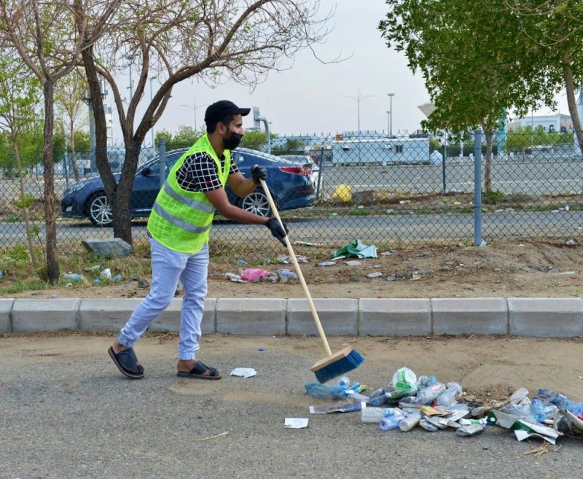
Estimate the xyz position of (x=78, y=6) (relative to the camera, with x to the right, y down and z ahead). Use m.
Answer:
(-2.22, -2.43, 7.97)

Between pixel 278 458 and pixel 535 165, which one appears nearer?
pixel 278 458

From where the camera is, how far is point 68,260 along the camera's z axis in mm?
8828

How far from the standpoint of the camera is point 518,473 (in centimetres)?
365

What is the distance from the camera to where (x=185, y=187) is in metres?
4.94

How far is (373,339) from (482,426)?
2106 mm

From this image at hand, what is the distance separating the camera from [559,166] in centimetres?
1136

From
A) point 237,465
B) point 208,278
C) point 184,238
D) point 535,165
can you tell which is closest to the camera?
point 237,465

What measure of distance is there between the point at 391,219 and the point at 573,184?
4.27 meters

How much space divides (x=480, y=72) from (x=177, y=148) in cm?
483

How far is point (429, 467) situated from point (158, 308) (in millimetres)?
2211

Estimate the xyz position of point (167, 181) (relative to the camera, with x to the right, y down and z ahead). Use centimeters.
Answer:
(-82, -39, 508)

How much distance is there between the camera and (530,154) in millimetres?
11383

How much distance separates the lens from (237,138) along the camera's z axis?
16.5 feet

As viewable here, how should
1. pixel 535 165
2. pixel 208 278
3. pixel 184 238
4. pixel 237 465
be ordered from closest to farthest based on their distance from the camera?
pixel 237 465, pixel 184 238, pixel 208 278, pixel 535 165

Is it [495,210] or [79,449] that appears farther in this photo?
[495,210]

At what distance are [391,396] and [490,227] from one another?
697 cm

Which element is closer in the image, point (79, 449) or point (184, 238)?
point (79, 449)

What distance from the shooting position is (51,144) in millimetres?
7879

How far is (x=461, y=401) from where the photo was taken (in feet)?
15.2

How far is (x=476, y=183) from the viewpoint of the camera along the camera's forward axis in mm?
9133

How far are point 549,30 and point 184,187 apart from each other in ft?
21.4

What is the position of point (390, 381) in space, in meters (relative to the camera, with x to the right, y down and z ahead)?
(0.66, 0.94, 5.09)
